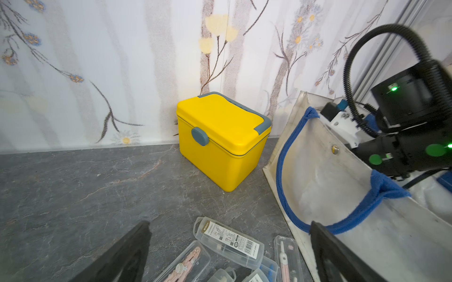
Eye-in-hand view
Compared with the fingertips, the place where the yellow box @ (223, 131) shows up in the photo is higher.
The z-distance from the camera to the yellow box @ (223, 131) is 0.319 m.
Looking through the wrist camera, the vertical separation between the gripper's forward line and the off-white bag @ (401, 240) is 0.082 m down.
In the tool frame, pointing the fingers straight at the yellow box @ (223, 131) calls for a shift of 0.012 m left and 0.043 m down.
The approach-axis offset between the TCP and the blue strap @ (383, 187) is 0.065 m.
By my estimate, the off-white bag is 0.172 m from the camera.
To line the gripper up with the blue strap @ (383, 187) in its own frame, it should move 0.163 m right and 0.030 m down.
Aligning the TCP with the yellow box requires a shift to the left.
